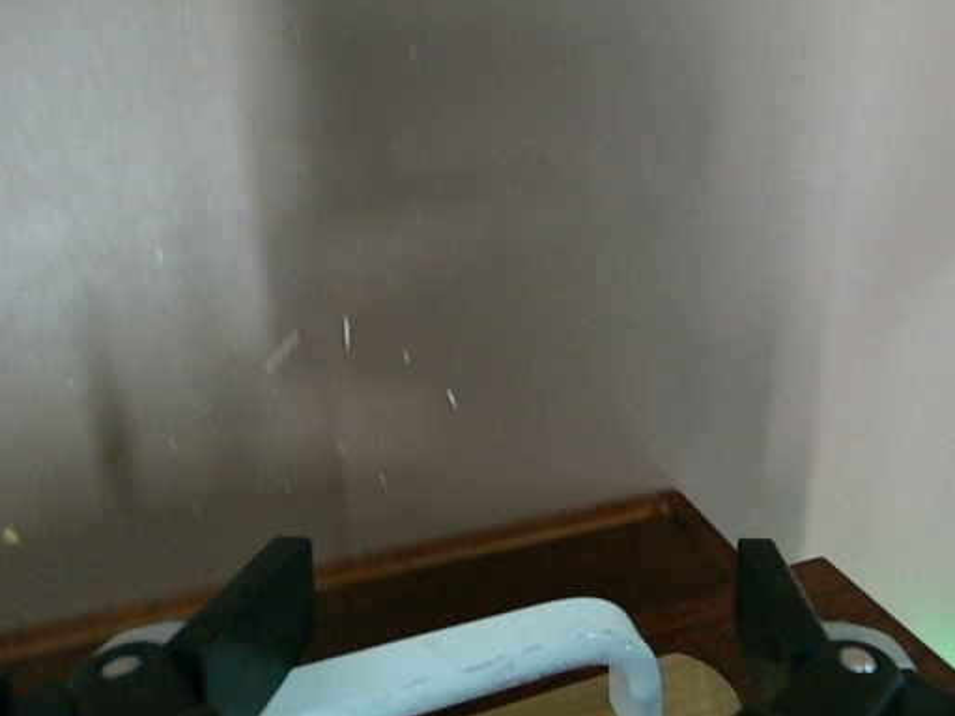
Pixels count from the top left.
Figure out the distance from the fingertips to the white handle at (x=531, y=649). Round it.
3 cm

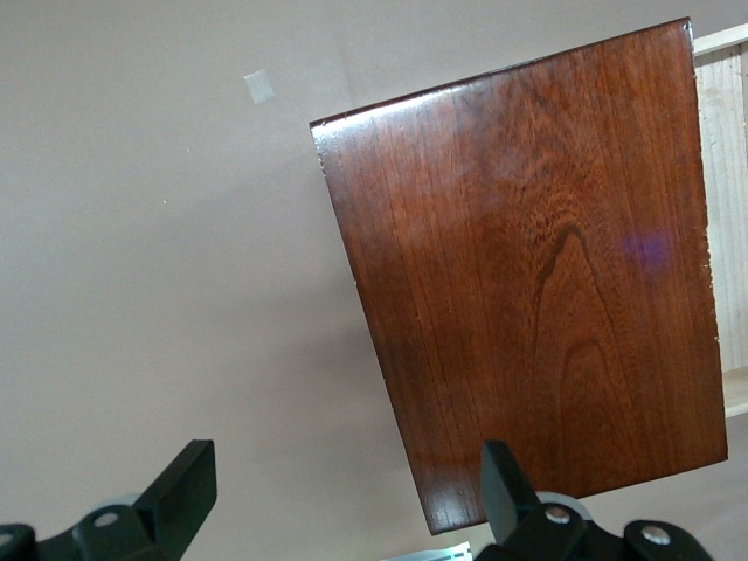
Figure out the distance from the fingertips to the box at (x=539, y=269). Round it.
22 cm

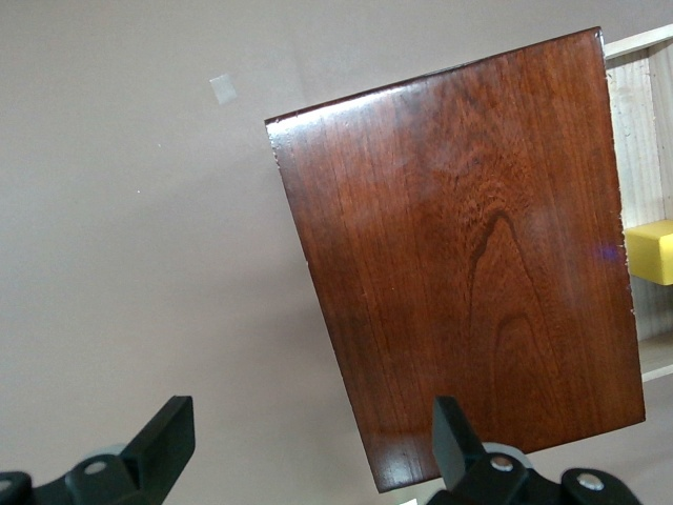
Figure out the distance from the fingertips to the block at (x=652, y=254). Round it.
39 cm

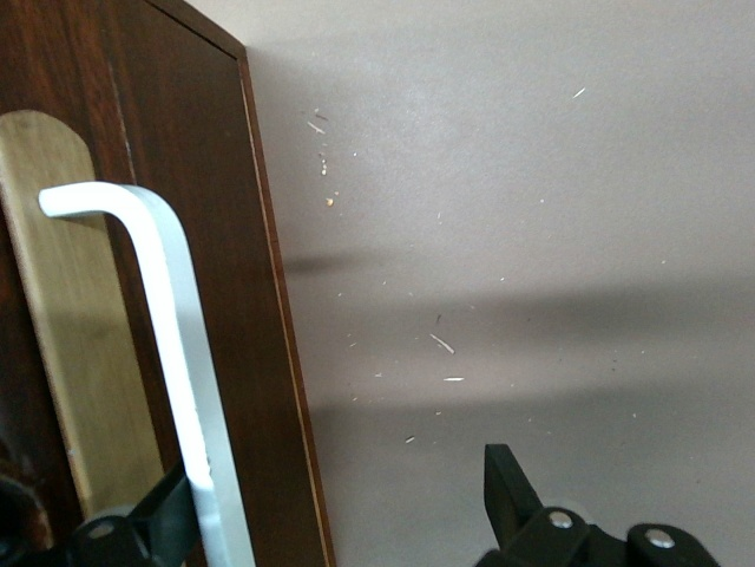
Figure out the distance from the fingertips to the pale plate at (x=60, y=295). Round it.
11 cm

